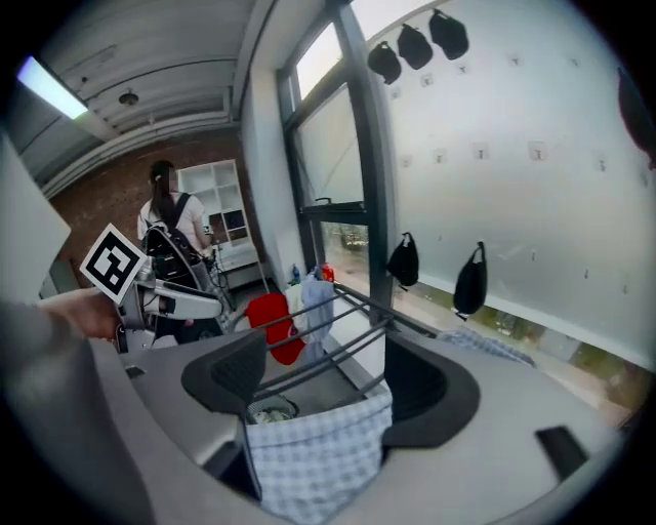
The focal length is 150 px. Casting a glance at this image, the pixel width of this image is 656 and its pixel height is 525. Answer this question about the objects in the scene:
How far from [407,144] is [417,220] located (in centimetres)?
33.2

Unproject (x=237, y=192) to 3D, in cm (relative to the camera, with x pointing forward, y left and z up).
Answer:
(183.3, 116.4, 89.9)

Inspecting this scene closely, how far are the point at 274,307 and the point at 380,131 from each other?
0.873 meters

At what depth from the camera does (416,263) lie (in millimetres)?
653

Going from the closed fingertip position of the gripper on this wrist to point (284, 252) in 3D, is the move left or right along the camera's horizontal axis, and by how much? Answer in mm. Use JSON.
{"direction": "left", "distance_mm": 379}

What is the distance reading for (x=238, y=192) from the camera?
1817 millimetres

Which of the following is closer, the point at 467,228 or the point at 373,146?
the point at 467,228

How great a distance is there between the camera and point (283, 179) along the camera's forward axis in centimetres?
130.7

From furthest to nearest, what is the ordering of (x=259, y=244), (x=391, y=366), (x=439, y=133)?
(x=259, y=244) > (x=439, y=133) > (x=391, y=366)

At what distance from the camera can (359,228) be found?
0.962 metres

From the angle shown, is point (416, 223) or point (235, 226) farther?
point (235, 226)

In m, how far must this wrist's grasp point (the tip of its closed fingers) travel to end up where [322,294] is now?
0.513

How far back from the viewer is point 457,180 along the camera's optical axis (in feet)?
1.356

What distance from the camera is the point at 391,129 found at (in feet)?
1.775

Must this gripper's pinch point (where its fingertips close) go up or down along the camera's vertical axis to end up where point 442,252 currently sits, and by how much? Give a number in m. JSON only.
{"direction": "up", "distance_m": 0.079}

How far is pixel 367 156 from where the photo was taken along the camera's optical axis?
59.9 centimetres

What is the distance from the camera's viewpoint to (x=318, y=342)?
0.765m

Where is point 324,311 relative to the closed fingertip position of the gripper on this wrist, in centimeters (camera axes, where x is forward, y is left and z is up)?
(51.4, -0.9, -16.2)

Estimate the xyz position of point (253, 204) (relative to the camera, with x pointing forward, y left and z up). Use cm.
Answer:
(210.9, 103.8, 80.6)

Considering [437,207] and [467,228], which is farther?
[437,207]

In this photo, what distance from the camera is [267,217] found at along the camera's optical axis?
1482 millimetres

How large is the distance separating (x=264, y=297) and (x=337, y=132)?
0.966m

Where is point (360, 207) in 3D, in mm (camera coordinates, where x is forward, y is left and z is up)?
(769, -188, 267)

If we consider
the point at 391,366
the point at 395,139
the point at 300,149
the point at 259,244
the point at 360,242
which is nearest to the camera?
the point at 391,366

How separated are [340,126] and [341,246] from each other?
81.1 centimetres

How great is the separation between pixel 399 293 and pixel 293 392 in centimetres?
98.7

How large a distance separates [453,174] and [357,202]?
464 millimetres
